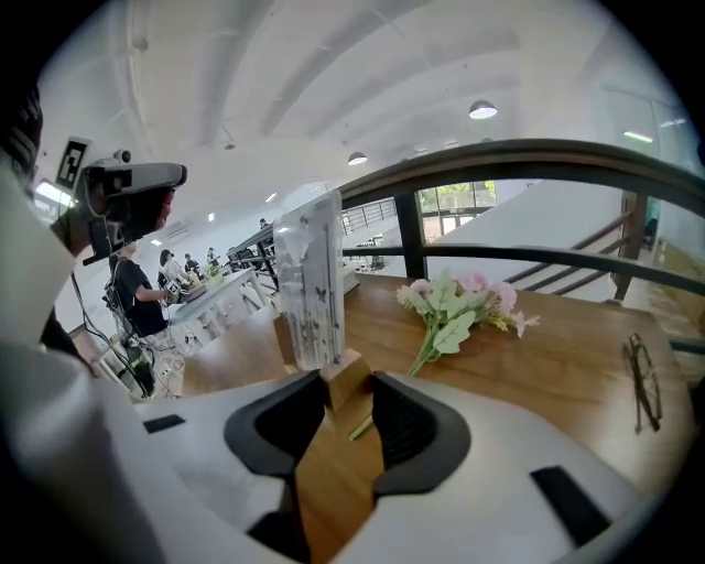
Input: Which is closer to the camera if you compare pixel 281,140 and pixel 413,325?
Output: It looks like pixel 413,325 is nearer.
Input: distance camera pixel 479,379
Output: Around 16.0 centimeters.
Input: Could you estimate how far pixel 322,167 is from the camera?
Output: I'd say 468.8 centimeters.
Input: How far into the scene is pixel 474,373, counting from the camera?
Output: Somewhere near 16.8 centimeters.
Input: Pixel 300,163 is how far from pixel 281,140?
Output: 87.5 centimeters
Input: Looking from the camera, how much further away is pixel 300,163 than pixel 466,381?
Output: Close to 406.8 centimeters.
